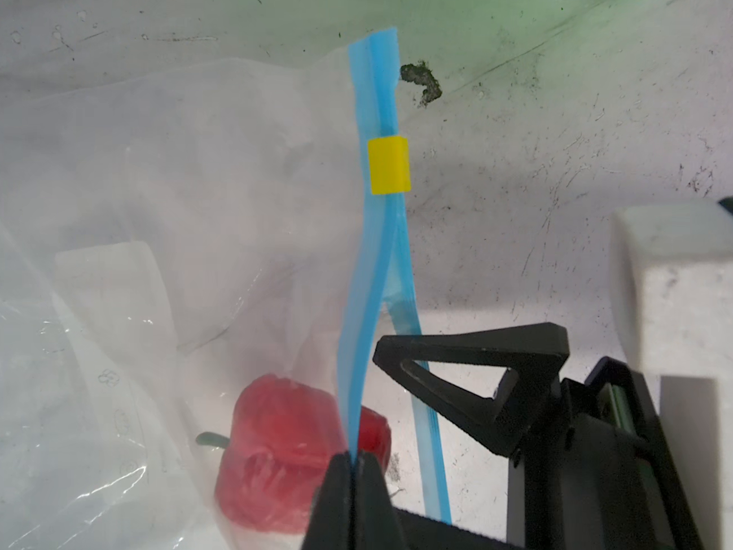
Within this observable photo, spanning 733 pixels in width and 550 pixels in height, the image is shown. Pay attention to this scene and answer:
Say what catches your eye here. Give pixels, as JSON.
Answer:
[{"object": "zipper", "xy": [378, 255]}]

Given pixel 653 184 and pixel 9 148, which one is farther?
pixel 653 184

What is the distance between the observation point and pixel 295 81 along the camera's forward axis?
22.7 cm

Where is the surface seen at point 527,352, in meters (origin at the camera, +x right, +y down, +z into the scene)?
(0.064, 0.029, 0.156)

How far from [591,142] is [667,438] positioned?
23.6 centimetres

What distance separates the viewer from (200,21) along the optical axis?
0.688 feet

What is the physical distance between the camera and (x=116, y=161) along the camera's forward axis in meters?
0.203

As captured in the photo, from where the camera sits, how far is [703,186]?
32.9 centimetres

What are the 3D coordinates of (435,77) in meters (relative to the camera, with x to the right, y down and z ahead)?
(0.046, -0.124, 0.253)

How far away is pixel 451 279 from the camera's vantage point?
267mm

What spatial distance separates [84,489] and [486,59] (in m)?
0.351

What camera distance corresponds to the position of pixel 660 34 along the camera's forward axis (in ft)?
1.000

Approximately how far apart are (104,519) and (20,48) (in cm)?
24.1

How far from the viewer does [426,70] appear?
25.1cm

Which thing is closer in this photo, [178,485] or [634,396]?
[634,396]

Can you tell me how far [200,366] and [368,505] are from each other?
0.177 metres

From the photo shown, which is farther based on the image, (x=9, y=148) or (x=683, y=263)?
(x=9, y=148)

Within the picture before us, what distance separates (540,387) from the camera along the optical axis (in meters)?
0.160
